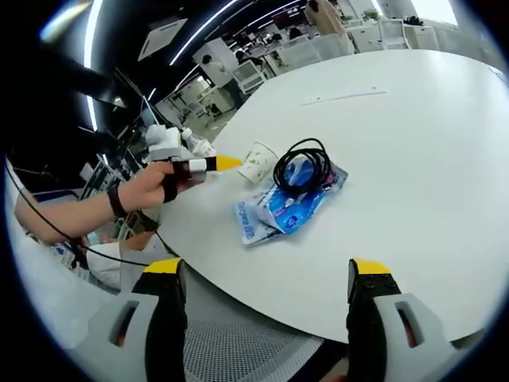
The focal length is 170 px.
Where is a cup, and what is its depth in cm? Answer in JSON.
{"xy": [260, 159], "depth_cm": 35.6}
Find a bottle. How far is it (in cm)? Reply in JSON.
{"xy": [199, 145], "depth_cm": 44.2}
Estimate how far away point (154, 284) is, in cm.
7.0
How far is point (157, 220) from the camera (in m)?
0.614
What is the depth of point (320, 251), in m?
0.220
